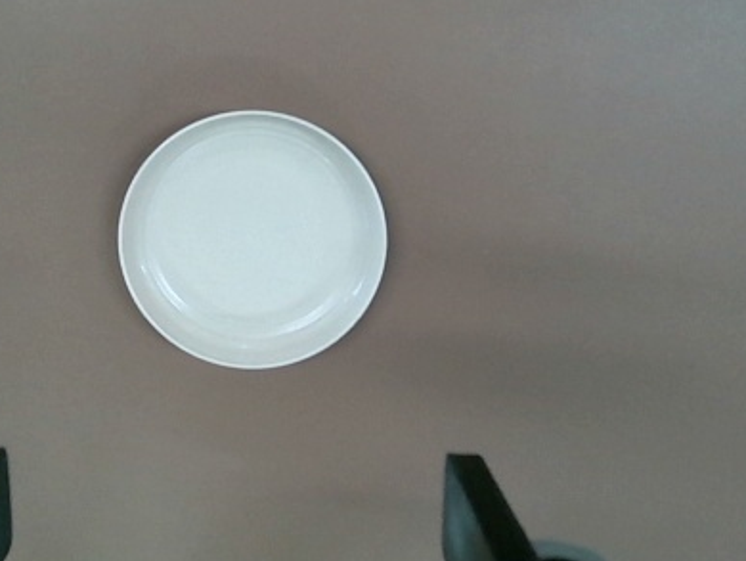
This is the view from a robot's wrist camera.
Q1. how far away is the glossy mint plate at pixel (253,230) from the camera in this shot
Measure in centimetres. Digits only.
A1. 56.6

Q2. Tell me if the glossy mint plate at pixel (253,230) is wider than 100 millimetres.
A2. Yes

